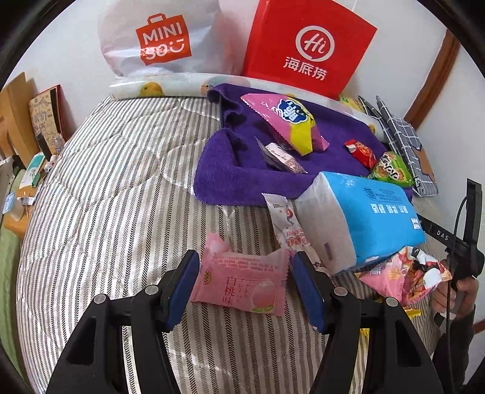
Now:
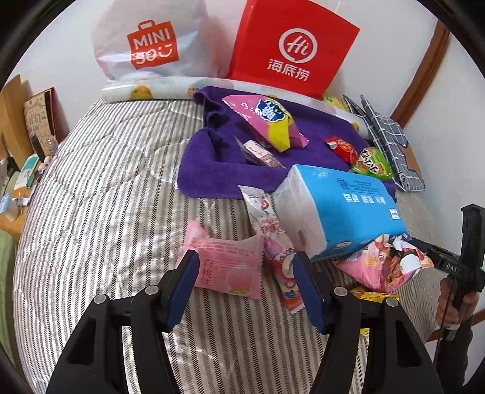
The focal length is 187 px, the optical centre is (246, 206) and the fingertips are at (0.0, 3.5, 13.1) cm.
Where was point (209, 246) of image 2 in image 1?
[231, 262]
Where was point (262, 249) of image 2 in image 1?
[287, 264]
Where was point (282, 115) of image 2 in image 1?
[304, 116]
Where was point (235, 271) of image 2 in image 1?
[259, 288]
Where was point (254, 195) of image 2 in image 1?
[279, 204]
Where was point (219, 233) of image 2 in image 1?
[240, 246]
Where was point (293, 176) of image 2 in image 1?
[319, 184]
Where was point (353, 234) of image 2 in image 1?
[380, 247]
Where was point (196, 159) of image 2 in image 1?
[215, 163]
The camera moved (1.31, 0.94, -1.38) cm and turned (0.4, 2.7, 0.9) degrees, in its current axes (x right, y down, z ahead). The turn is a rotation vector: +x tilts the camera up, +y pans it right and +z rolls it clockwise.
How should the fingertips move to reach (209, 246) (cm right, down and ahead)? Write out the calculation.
Match in image 1: (231, 262)
Lens distortion: small
With the camera's turn undone = (231, 262) rotated by (-0.4, -2.7, -0.9) degrees = (223, 264)
Shift in y = 264 - 246 = 18 px
Pixels from centre = 264 - 206 = 58 px
Depth = (focal length * move down - pixels from centre * move ahead) / shift = (187 * 0.94 - 58 * (-1.38)) / 18 = (175.78 - (-80.04)) / 18 = 255.82 / 18 = 14.2 cm
Right of the camera = (x - centre x) * depth / focal length = (209 - 246) * 14.2 / 187 = -2.8 cm
Down from the camera = (y - centre y) * depth / focal length = (246 - 206) * 14.2 / 187 = 3.0 cm
From the fingertips = (right, down, depth) - fingertips = (-2.8, 3.0, 14.2) - (0.0, 3.5, 13.1) = (-2.8, -0.5, 1.1) cm
Between the fingers? maybe
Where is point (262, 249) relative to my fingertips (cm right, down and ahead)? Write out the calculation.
Match in image 1: (287, 264)
Lens distortion: too large to triangulate
Estimated depth: about 15.2 cm
Right of the camera = (x - centre x) * depth / focal length = (262 - 246) * 15.2 / 187 = 1.3 cm
Down from the camera = (y - centre y) * depth / focal length = (249 - 206) * 15.2 / 187 = 3.5 cm
From the fingertips = (right, down, depth) - fingertips = (1.3, 3.5, 15.2) - (0.0, 3.5, 13.1) = (1.3, 0.0, 2.1) cm
Between the fingers? no
